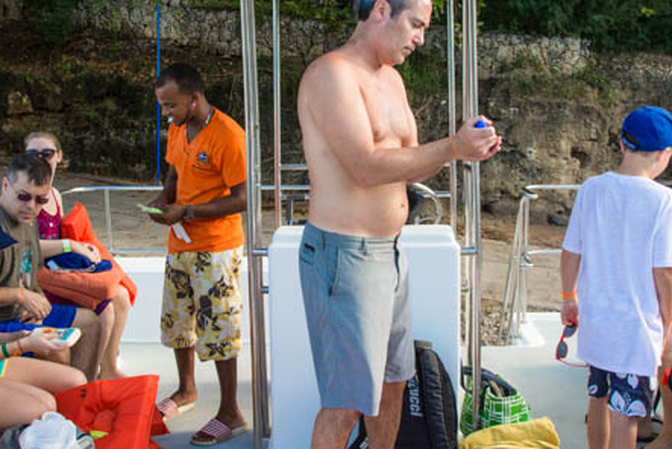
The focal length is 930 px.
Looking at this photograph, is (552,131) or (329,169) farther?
(552,131)

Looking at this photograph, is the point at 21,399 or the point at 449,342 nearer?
the point at 21,399

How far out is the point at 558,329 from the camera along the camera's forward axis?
629cm

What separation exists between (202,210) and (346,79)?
1411 millimetres

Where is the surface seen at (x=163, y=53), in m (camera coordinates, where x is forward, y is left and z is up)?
(18.45, 3.47, 3.43)

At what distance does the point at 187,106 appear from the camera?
14.0 ft

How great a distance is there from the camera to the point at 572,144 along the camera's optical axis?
55.7 feet

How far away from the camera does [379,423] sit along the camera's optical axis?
3.54 meters

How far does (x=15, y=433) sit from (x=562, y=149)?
14807 millimetres

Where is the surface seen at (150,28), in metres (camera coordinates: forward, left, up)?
(18.73, 3.78, 4.02)

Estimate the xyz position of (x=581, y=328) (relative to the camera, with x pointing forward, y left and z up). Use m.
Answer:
(3.40, -0.90, -0.38)

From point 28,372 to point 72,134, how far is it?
14813mm

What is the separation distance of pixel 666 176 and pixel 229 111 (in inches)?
328

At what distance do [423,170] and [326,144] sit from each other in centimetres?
35

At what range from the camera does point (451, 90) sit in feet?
16.3

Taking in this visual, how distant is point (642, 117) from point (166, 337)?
2489 millimetres

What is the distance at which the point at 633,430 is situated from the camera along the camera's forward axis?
3.29m

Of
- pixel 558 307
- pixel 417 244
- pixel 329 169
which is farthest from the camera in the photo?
pixel 558 307

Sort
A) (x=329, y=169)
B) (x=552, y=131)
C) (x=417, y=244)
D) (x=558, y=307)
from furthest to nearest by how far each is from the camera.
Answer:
1. (x=552, y=131)
2. (x=558, y=307)
3. (x=417, y=244)
4. (x=329, y=169)

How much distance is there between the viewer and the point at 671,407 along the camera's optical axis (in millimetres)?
4219

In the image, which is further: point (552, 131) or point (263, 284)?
point (552, 131)

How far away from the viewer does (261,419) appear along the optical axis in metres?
4.21

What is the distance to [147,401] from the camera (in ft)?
12.1
